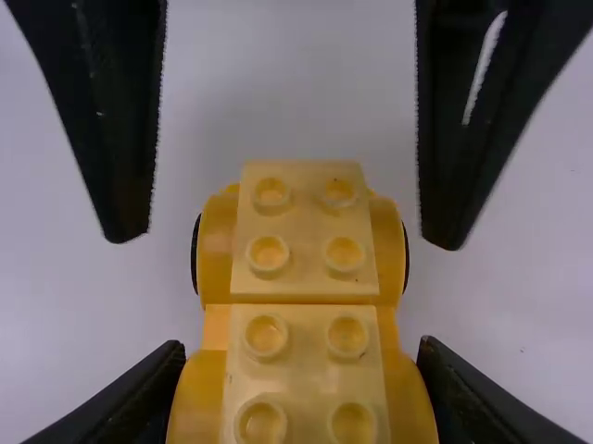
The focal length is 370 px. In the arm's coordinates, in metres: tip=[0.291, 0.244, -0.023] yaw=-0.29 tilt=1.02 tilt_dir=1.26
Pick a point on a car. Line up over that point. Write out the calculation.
Car: pixel (305, 278)
Where the gripper would land: (300, 359)
Offset right in the image ~ 0.002 m
Offset up in the image ~ 0.012 m
Image right, in the arm's axes = (cos(yaw), sin(yaw)) = (cos(-0.29), sin(-0.29)) = (0.958, -0.286)
Image up, in the arm's axes = (-sin(yaw), cos(yaw)) = (0.286, 0.958)
Move = offset right * image right + offset up * image up = 0.002 * (0.958, -0.286) + 0.012 * (0.286, 0.958) = (0.005, 0.011) m
New position = tip + move = (0.291, 0.244) + (0.005, 0.011) = (0.296, 0.255) m
Length of the move = sqrt(0.005**2 + 0.011**2) = 0.012 m
Lined up before the move (within 0.02 m)? 0.012 < 0.02, so yes
